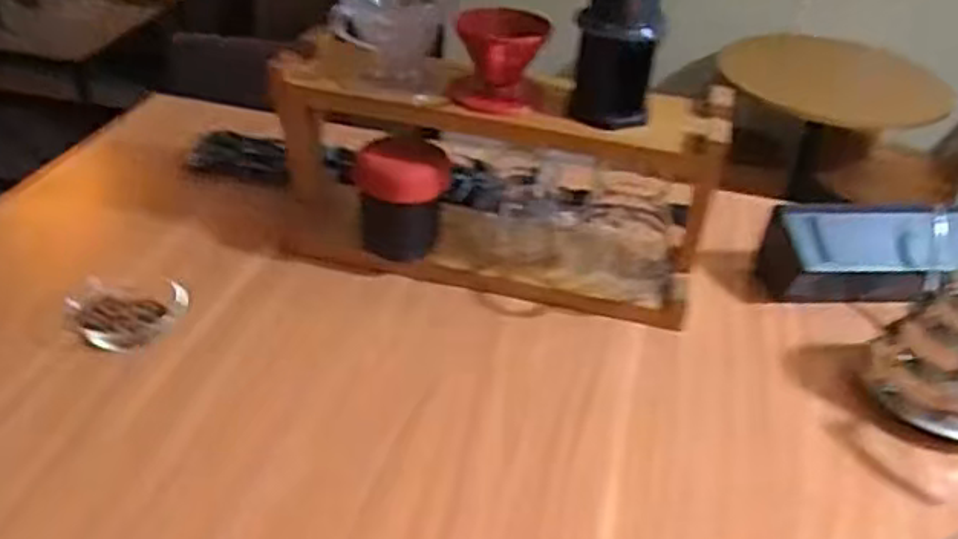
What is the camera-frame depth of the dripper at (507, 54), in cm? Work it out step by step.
Edge pixels: (502, 6), (501, 113)
Physical size across the line of sight ~ 10.1 cm
Size in the image = sqrt((502 - 501)**2 + (113 - 6)**2) = 107 px
Focal length ~ 850 px
Depth = focal length * physical size / size in the image = 850 * 10.1 / 107 = 80.2 cm
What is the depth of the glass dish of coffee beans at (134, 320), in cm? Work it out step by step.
Edge pixels: (64, 306), (190, 303)
Physical size across the line of sight ~ 11.8 cm
Size in the image = sqrt((190 - 64)**2 + (306 - 303)**2) = 126 px
Depth = focal length * physical size / size in the image = 850 * 11.8 / 126 = 79.6 cm
